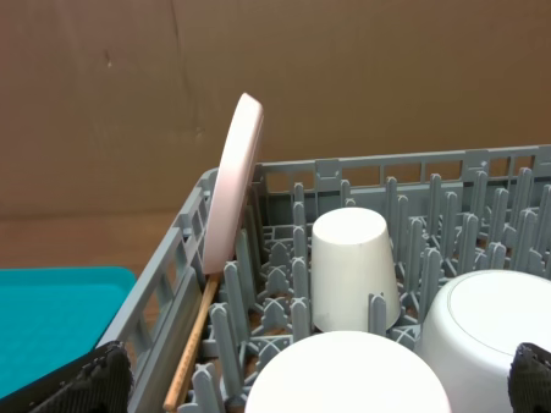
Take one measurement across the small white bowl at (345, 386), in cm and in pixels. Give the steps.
Physical size ≈ 9.2 cm
Opposite edges: (254, 385), (441, 385)
Size in the image = 441 - 254 = 187 px
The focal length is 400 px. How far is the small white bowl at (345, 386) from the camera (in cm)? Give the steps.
Depth = focal length * physical size / size in the image = 400 * 9.2 / 187 = 19.7 cm
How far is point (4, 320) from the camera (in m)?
0.40
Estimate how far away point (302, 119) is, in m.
0.57
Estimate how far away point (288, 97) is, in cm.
56.0
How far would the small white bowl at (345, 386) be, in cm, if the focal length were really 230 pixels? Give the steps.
Depth = focal length * physical size / size in the image = 230 * 9.2 / 187 = 11.3 cm
